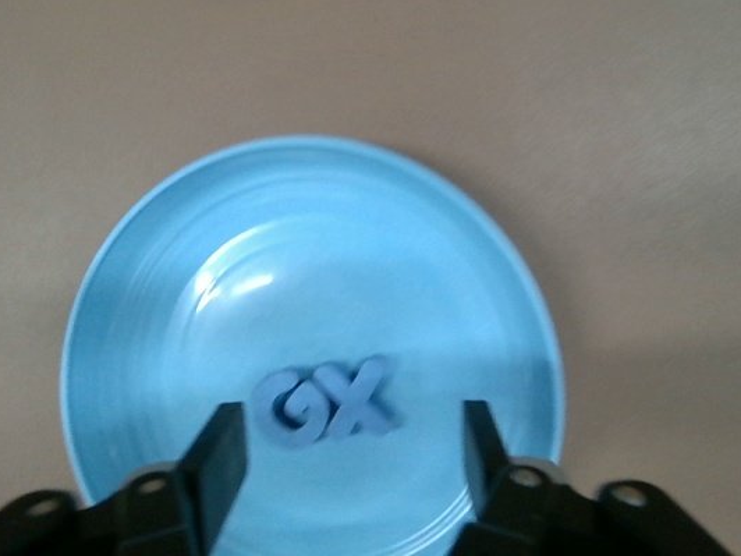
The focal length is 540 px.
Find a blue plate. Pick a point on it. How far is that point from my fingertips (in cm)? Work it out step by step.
Where the fingertips would meet: pixel (353, 420), depth ≈ 16.4 cm
Blue plate: pixel (312, 280), depth ≈ 23.1 cm
Ahead = object depth - fingertip depth = 23.1 - 16.4 = 6.7 cm
Right of the fingertips ≈ -2.2 cm
Down from the fingertips ≈ -3.5 cm
Straight-line distance = √(ahead² + right² + down²) = √(6.7² + (-2.2)² + (-3.5)²) = 7.9 cm
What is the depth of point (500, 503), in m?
0.102
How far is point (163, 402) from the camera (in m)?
0.235
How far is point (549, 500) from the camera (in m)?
0.105
